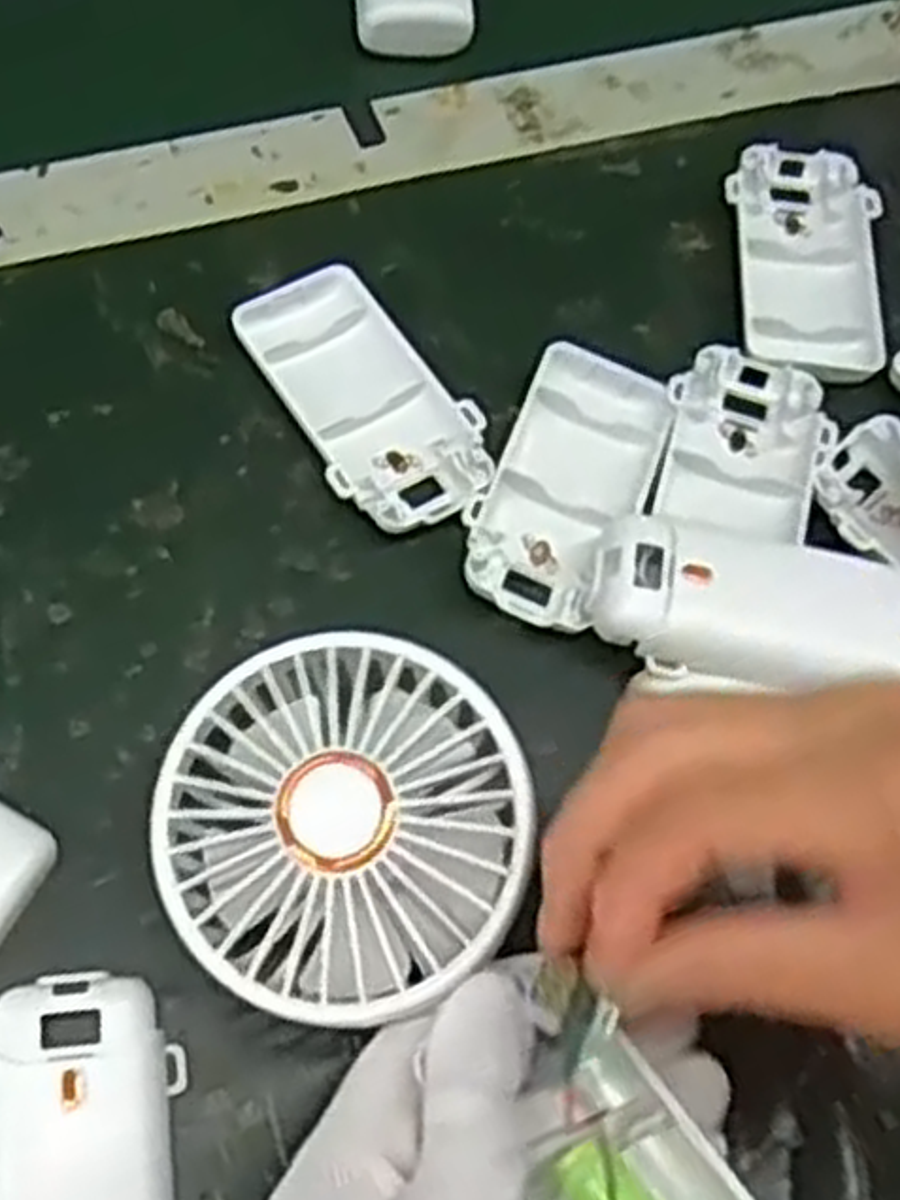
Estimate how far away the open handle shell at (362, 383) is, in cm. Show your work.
Opposite edges: (298, 278), (449, 520)
True size ≈ 9.0 cm
Size in the image = √((449 - 298)² + (520 - 278)²) = 285 px
Focal length ≈ 1380 px
Depth = focal length · true size / size in the image = 1380 · 9.0 / 285 = 43.6 cm
